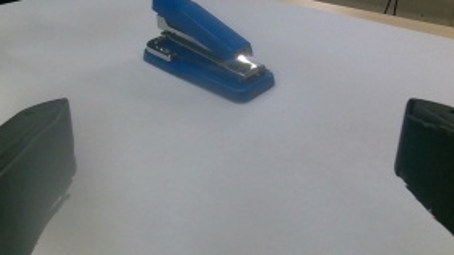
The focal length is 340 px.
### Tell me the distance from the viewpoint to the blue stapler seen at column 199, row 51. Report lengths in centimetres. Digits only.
30.6

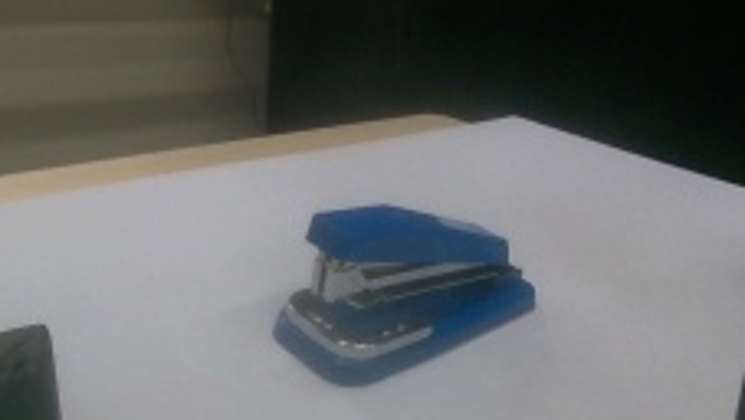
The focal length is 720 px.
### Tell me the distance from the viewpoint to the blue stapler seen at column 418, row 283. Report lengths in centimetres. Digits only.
31.8

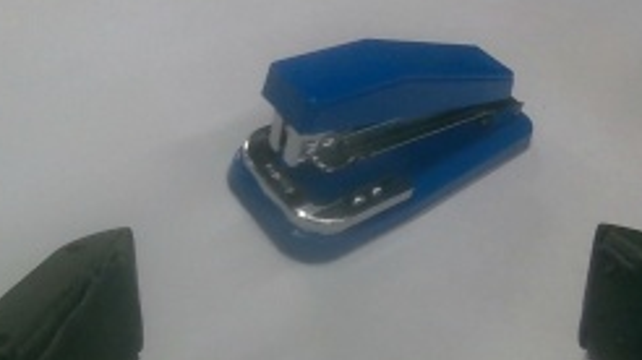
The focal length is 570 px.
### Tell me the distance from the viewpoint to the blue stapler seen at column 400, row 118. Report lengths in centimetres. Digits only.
20.3

